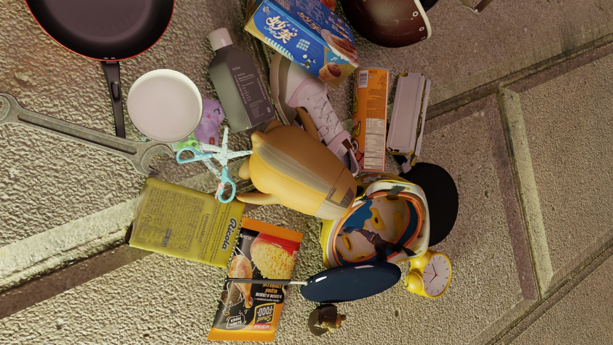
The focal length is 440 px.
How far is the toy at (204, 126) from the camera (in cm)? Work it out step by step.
Opposite edges: (206, 98), (178, 150)
Physical span parallel to the image plane ≈ 10.3 cm
Apparent span = sqrt((206 - 178)^2 + (150 - 98)^2) = 59 px
Depth = focal length * physical span / apparent span = 440 * 10.3 / 59 = 76.8 cm
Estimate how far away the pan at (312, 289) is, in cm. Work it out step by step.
Opposite edges: (230, 282), (391, 263)
Physical span parallel to the image plane ≈ 30.3 cm
Apparent span = sqrt((391 - 230)^2 + (282 - 263)^2) = 162 px
Depth = focal length * physical span / apparent span = 440 * 30.3 / 162 = 82.3 cm
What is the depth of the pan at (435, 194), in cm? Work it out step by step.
Opposite edges: (416, 162), (447, 235)
Physical span parallel to the image plane ≈ 18.4 cm
Apparent span = sqrt((447 - 416)^2 + (235 - 162)^2) = 79 px
Depth = focal length * physical span / apparent span = 440 * 18.4 / 79 = 102.5 cm
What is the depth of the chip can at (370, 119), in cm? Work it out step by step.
Opposite edges: (371, 67), (367, 171)
Physical span parallel to the image plane ≈ 22.1 cm
Apparent span = sqrt((371 - 367)^2 + (171 - 67)^2) = 104 px
Depth = focal length * physical span / apparent span = 440 * 22.1 / 104 = 93.5 cm
